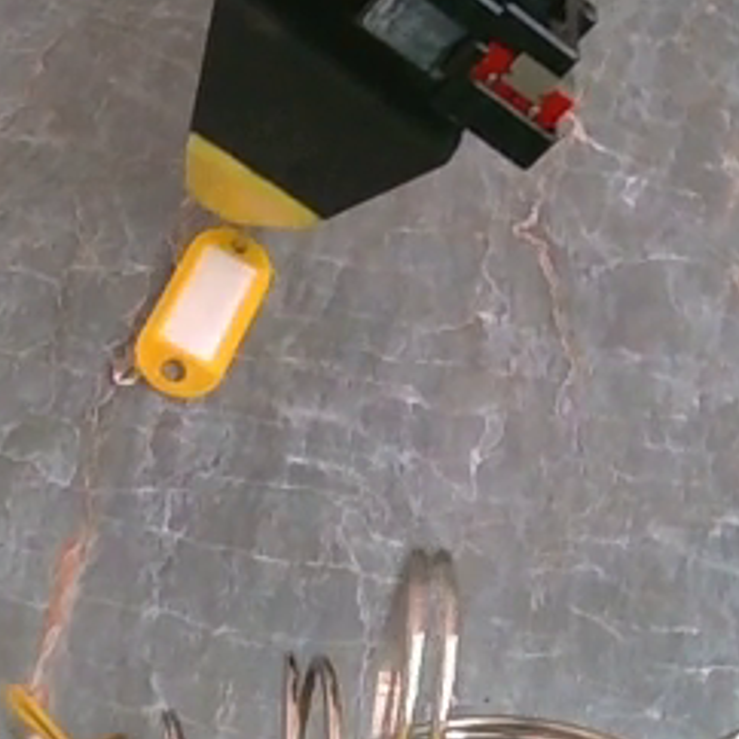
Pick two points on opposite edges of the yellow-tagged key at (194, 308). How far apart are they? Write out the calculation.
Actual size ≈ 2.0 cm
Endpoints: (165, 293), (243, 335)
Apparent size = √((243 - 165)² + (335 - 293)²) = 89 px
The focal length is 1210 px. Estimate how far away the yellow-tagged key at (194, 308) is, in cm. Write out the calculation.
Depth = focal length × actual size / apparent size = 1210 × 2.0 / 89 = 27.2 cm
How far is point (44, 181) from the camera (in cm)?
31.2
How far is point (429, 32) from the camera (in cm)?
20.9
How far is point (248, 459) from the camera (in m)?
0.280
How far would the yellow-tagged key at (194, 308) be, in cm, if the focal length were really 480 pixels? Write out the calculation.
Depth = focal length × actual size / apparent size = 480 × 2.0 / 89 = 10.8 cm
